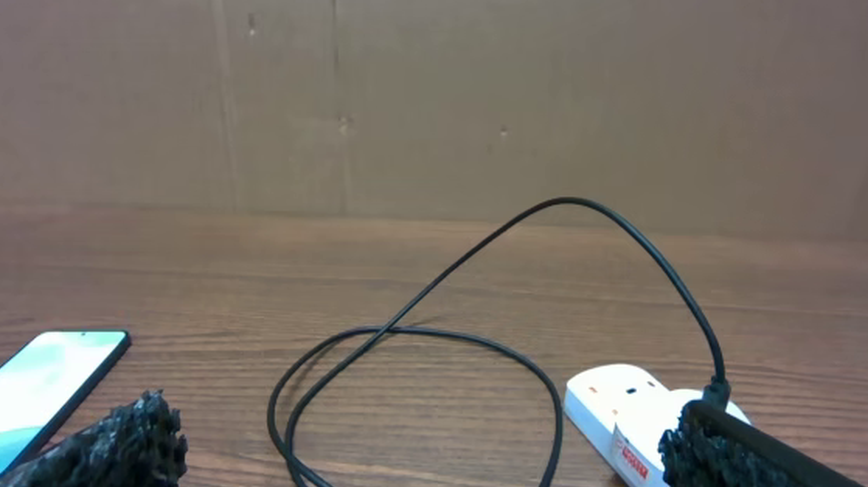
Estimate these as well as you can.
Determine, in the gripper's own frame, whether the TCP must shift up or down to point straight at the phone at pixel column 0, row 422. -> Move the gripper down.
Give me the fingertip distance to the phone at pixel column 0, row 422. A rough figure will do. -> Something like 0.37 metres.
